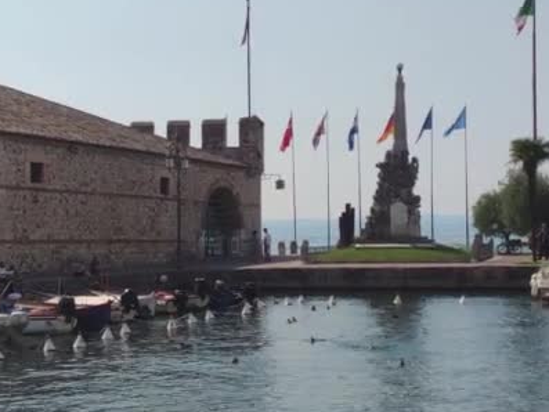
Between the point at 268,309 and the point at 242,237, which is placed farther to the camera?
the point at 242,237

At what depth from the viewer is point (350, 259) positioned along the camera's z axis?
175ft

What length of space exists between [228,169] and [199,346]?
107 ft

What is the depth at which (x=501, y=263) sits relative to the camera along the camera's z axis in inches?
1992

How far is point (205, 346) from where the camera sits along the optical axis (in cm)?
2881

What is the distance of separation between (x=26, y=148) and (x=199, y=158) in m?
15.5

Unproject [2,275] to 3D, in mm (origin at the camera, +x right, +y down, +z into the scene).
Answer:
(-8765, 2247, 35445)

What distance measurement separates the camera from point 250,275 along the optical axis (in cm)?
4908

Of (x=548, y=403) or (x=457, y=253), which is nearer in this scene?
(x=548, y=403)

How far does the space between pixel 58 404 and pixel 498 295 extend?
28.4 metres

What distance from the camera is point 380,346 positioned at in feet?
93.8

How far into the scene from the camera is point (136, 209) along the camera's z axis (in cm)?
5123

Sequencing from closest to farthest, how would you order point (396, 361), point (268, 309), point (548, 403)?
point (548, 403) → point (396, 361) → point (268, 309)

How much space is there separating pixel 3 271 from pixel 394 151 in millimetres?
26839

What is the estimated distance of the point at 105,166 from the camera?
160 feet

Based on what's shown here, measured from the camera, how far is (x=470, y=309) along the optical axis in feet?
128

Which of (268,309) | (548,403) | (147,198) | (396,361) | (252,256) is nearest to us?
(548,403)

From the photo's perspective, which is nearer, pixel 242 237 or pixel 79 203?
pixel 79 203

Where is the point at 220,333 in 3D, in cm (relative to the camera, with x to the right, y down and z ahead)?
(-156, 371, 3198)

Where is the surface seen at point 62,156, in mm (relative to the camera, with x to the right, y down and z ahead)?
(-8713, -2022, 45356)

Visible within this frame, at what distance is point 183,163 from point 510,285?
14.8 metres

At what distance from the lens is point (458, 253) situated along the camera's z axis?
54.3 meters

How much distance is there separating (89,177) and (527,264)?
1933 centimetres
